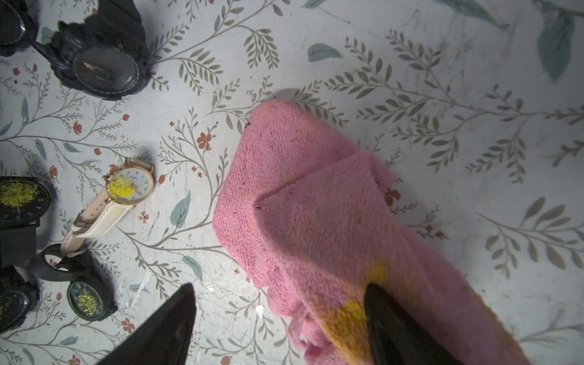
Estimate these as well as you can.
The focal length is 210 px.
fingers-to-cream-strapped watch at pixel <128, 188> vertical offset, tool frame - up 0.9 centimeters
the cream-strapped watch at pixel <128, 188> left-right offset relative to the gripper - left 12.5 centimeters
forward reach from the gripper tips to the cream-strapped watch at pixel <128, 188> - 8.0 centimeters
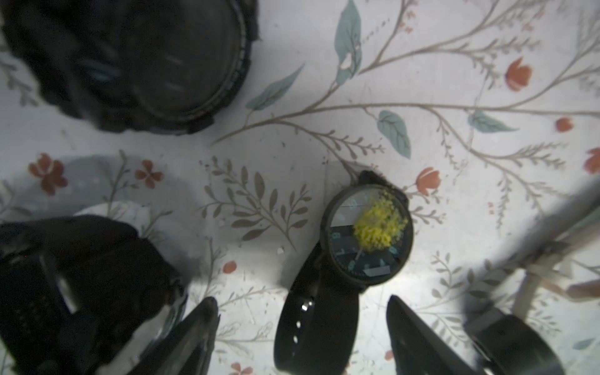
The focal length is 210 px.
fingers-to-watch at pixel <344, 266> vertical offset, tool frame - up 2.1 centimeters
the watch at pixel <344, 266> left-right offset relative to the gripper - right 1.9 centimeters
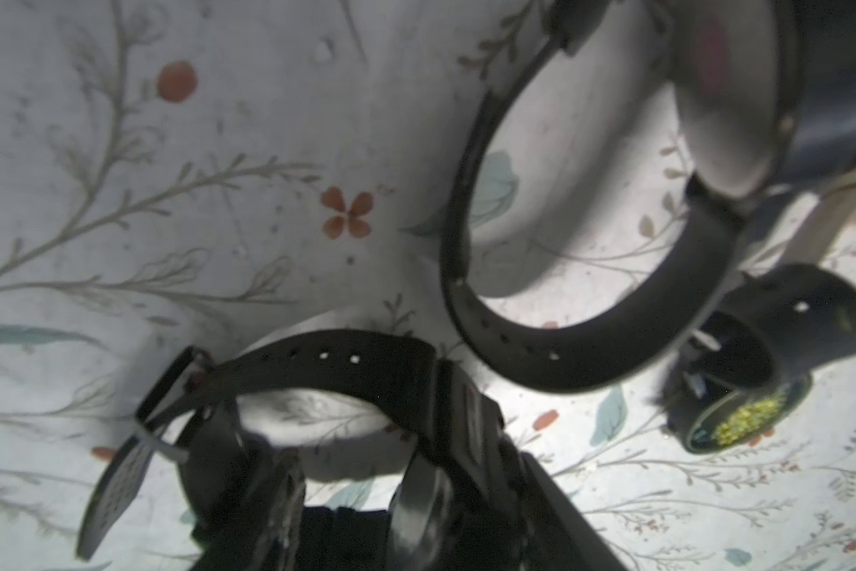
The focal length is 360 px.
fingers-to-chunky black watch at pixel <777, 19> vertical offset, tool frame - up 9.3 centimeters
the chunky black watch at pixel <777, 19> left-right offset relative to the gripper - right 4.4 centimeters
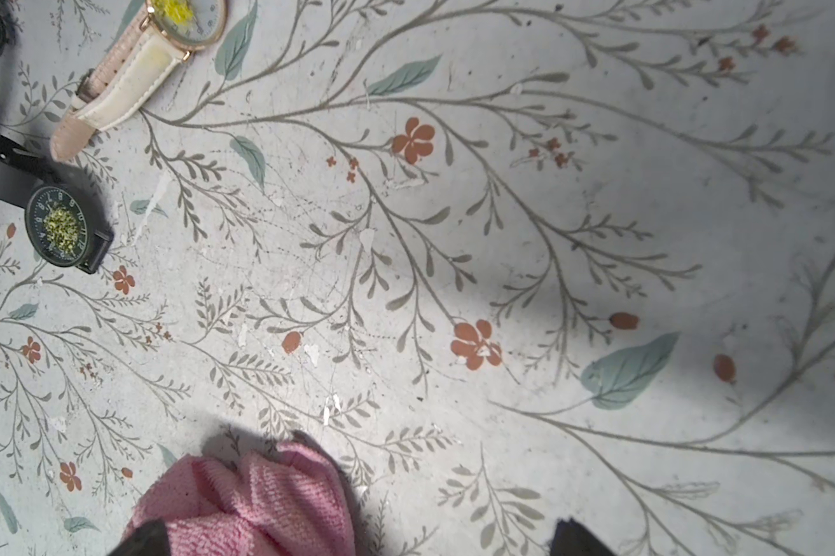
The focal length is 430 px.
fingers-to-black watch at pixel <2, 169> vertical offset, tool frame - up 4.8 centimeters
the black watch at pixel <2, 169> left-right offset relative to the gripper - left 18.3 centimeters
